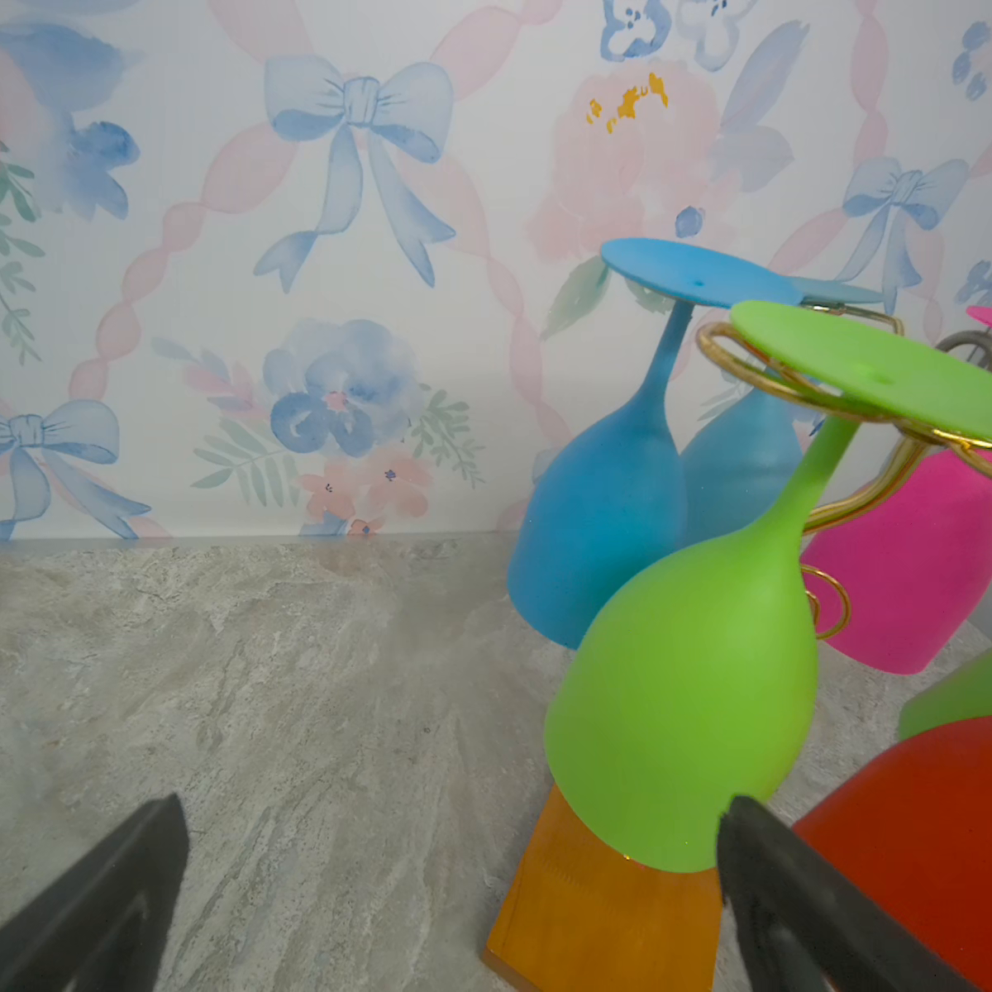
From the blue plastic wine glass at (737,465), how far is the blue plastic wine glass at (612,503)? 119 mm
